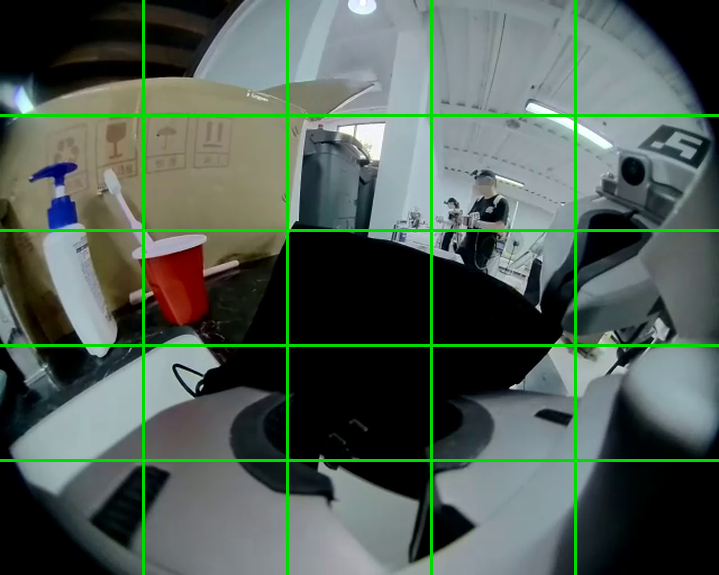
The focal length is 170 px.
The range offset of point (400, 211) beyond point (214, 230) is 930 millimeters.
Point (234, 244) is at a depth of 244 millimeters.
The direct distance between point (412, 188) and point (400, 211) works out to 221 millimeters.
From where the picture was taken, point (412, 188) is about 1122 millimeters away.
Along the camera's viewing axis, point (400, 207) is 1121 millimeters out.
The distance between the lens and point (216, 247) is 217 millimeters.
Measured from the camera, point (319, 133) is 603 millimeters away.
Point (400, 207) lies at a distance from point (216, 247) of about 1154 millimeters.
